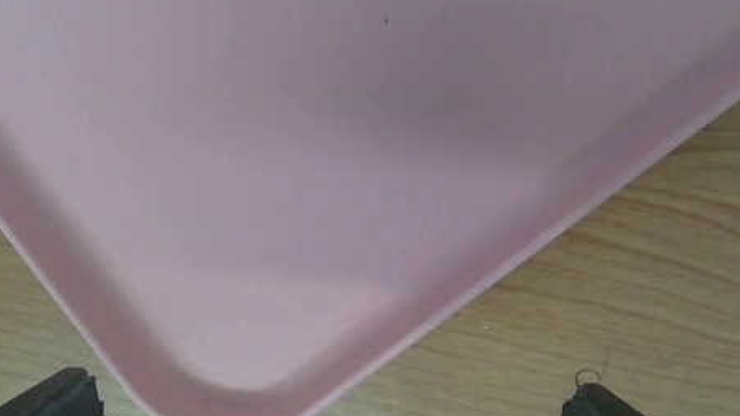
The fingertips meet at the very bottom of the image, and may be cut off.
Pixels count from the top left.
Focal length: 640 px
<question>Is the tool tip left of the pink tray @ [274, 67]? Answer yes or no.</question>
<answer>no</answer>
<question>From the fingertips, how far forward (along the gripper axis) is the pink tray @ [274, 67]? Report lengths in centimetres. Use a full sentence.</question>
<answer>The pink tray @ [274, 67] lies ahead of the gripper tips, along the gripper axis, by 9.8cm.</answer>
